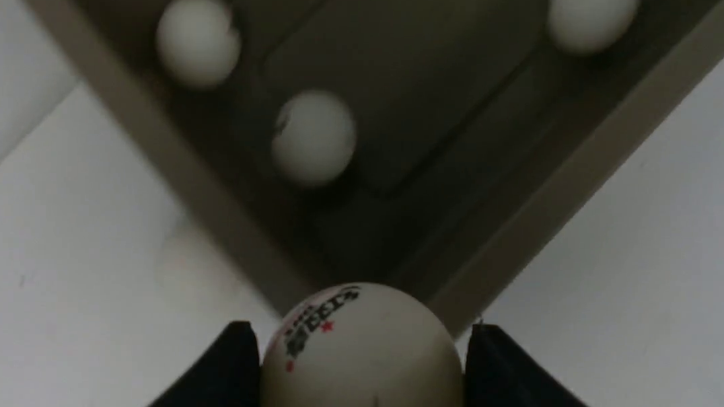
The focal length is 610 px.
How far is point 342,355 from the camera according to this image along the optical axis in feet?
0.330

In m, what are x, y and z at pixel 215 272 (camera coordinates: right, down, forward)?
(-0.070, 0.033, 0.288)

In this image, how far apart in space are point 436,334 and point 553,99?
0.749 feet

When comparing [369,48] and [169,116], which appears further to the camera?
[369,48]

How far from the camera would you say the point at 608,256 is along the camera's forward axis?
11.29 inches

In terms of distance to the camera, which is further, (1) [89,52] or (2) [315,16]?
(2) [315,16]

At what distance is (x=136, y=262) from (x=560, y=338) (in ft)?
0.662

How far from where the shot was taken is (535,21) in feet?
1.044

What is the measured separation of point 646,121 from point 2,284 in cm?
28.8

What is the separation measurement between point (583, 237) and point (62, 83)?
0.894 ft

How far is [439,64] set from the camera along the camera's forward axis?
31.3cm

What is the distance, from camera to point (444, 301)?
18.9cm

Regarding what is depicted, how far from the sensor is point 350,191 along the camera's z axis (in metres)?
0.296

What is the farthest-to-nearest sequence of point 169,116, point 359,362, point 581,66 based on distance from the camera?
point 581,66 → point 169,116 → point 359,362

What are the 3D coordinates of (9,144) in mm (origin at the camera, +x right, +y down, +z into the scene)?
(-181, -30, 311)

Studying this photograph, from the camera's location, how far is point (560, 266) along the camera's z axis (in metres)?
0.286

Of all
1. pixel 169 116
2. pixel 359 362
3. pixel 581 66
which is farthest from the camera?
pixel 581 66

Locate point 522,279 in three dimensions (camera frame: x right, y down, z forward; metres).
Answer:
(0.075, 0.036, 0.284)

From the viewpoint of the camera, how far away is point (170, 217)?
0.978ft

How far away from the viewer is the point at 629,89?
0.213 meters

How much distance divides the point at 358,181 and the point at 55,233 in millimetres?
151

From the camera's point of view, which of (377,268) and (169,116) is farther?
(377,268)

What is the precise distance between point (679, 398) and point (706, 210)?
89 mm
